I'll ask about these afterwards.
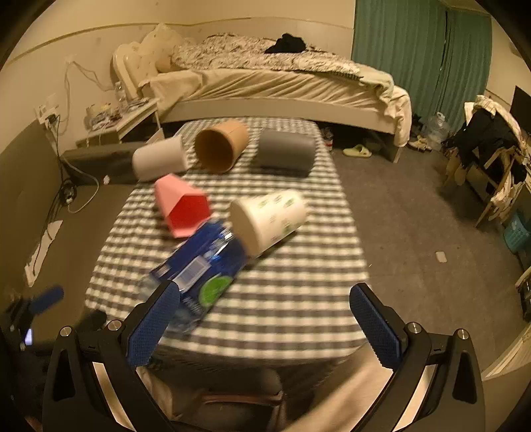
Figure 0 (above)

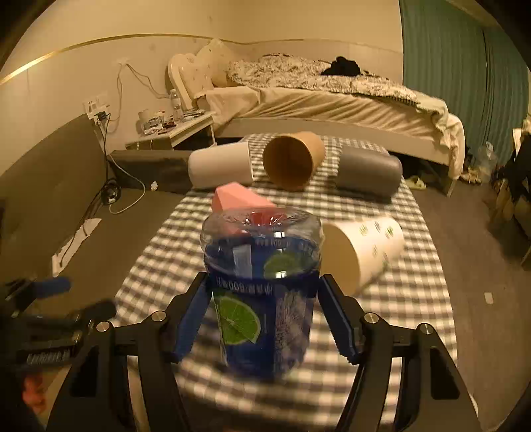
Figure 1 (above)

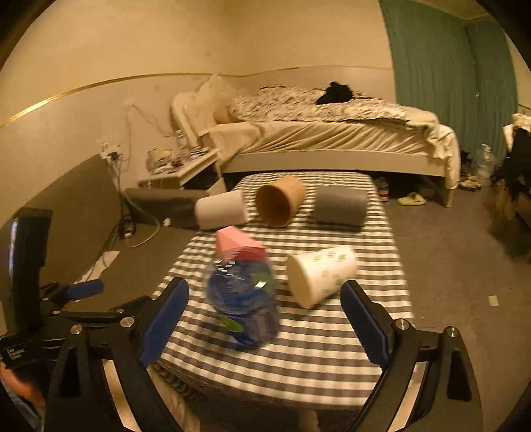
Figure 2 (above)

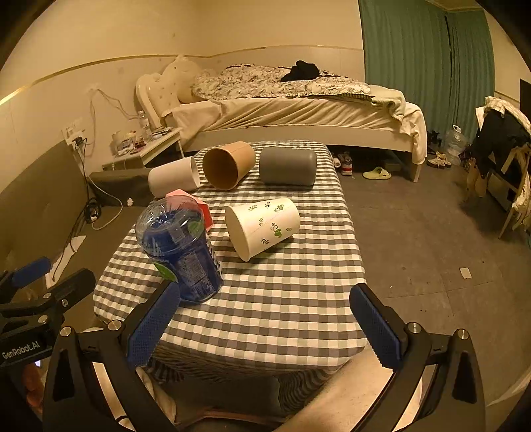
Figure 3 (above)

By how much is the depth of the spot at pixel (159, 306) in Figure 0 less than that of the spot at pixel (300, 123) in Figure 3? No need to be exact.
113cm
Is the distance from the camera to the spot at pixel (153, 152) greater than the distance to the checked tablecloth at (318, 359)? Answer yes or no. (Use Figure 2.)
yes
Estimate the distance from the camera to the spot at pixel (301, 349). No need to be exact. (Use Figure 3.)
17cm
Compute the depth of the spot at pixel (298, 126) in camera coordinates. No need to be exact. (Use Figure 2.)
123cm
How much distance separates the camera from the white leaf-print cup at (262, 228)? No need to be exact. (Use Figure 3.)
23cm
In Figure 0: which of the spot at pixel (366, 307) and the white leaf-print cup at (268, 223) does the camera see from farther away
the white leaf-print cup at (268, 223)
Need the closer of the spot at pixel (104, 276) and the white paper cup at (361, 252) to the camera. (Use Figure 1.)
the white paper cup at (361, 252)
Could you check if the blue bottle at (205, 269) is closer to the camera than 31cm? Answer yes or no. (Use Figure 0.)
yes
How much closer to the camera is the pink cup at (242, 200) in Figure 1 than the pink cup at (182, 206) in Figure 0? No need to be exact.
4cm
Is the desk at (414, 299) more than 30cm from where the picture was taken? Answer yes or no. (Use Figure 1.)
no
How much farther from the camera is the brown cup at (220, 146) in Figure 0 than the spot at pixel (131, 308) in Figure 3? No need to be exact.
19cm
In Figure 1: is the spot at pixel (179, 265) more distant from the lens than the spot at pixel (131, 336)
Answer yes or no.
yes
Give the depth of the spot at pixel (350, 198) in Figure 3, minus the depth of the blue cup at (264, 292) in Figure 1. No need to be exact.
110cm
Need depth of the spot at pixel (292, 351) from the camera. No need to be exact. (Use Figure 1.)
10cm
